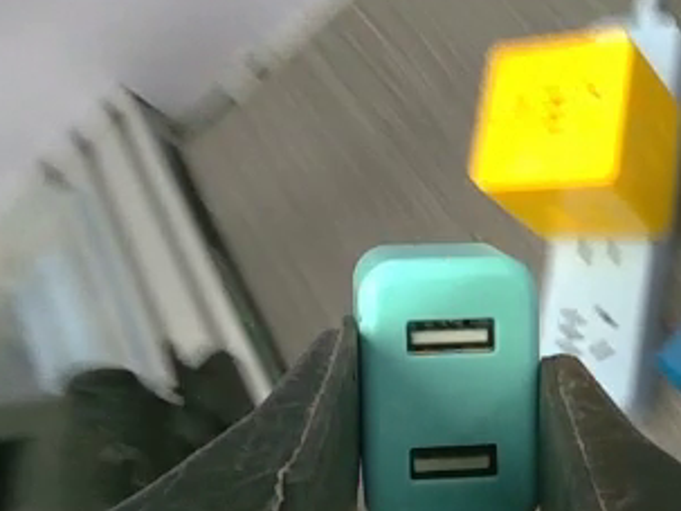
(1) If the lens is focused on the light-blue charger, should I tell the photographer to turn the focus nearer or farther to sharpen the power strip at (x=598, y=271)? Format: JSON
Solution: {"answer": "farther"}
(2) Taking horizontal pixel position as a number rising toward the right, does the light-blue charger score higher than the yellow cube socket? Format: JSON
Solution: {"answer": "no"}
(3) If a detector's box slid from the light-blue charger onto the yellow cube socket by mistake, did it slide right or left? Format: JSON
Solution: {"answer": "right"}
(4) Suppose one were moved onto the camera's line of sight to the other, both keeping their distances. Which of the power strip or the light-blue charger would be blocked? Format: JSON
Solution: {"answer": "the power strip"}
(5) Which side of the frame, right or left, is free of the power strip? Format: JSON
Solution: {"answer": "left"}
